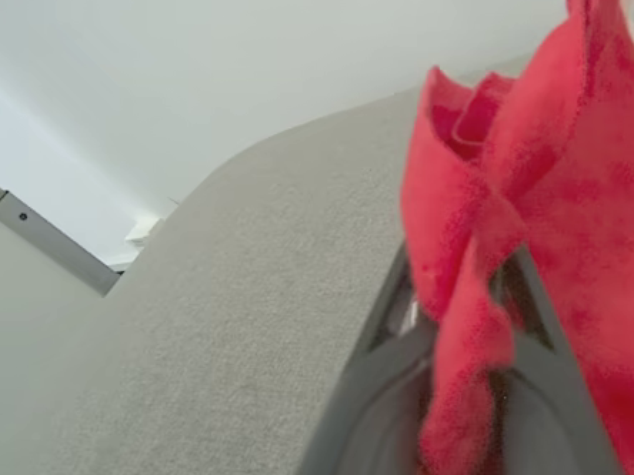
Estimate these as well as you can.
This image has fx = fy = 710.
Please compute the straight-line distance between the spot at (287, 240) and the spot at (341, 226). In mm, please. 43 millimeters
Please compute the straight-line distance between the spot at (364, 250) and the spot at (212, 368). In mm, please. 97 millimeters
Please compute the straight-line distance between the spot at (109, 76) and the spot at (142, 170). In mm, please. 186 millimeters
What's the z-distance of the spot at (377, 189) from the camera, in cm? 40 centimeters
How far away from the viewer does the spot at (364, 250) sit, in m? 0.36 meters
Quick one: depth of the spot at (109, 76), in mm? 977 millimeters
